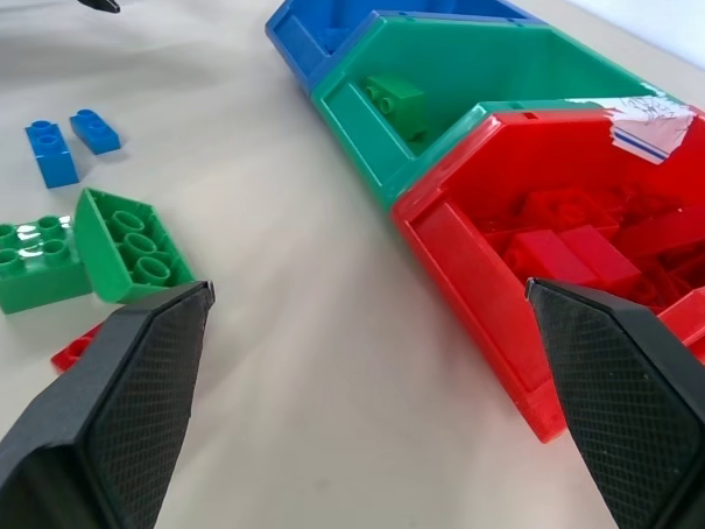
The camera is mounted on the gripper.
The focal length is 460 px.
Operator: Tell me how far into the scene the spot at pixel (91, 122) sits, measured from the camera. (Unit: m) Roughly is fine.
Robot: 0.26
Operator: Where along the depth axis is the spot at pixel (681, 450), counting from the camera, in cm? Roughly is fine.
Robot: 6
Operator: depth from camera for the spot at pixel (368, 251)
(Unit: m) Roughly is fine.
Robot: 0.24
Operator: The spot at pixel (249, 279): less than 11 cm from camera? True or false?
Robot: False
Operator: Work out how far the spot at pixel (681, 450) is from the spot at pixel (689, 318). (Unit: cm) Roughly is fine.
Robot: 10
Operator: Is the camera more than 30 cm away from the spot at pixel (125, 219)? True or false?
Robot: False
